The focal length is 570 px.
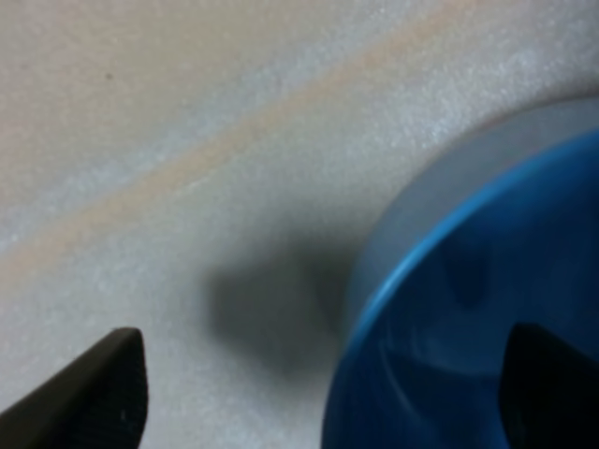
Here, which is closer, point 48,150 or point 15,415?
point 15,415

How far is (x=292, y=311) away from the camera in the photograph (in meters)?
0.132

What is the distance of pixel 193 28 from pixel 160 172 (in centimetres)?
3.1

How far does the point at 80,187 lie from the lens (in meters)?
0.125

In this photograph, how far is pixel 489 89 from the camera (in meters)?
0.117

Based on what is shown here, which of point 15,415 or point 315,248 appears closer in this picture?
point 15,415

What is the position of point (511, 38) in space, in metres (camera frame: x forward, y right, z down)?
(0.115, 0.041, -0.038)

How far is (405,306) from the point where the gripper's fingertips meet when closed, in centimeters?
2.4

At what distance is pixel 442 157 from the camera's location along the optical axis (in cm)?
12.1

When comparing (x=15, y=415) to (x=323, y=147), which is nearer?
(x=15, y=415)

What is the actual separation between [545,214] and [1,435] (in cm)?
10.8

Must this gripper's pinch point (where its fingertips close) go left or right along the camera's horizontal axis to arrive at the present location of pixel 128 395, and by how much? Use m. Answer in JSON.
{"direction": "left", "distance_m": 0.038}

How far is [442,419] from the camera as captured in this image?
5.25 inches

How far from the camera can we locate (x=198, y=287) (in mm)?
131

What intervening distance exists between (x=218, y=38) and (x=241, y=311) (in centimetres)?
6.0

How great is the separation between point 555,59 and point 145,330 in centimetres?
10.7

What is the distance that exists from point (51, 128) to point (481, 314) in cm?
10.3

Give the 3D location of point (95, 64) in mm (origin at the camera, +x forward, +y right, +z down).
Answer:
(118, -43, -34)

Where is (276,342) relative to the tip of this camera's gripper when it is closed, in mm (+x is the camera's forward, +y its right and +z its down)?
(11, -10, -3)

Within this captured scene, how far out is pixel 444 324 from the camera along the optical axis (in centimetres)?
13.1

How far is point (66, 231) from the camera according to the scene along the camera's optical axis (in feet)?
0.419

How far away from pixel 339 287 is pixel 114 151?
0.058m

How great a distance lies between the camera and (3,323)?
13.4 centimetres

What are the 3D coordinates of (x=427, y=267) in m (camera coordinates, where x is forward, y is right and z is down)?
(0.126, 0.027, 0.009)
